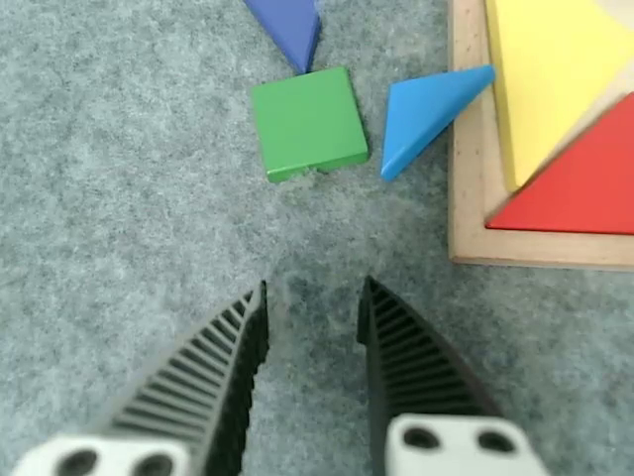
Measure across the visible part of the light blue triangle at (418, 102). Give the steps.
Physical size ≈ 2.3 cm
Endpoints: (398, 82), (443, 128)
Apparent size = √((443 - 398)² + (128 - 82)²) = 64 px
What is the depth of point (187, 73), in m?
0.174
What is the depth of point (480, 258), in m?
0.142
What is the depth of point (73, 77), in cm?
17.7
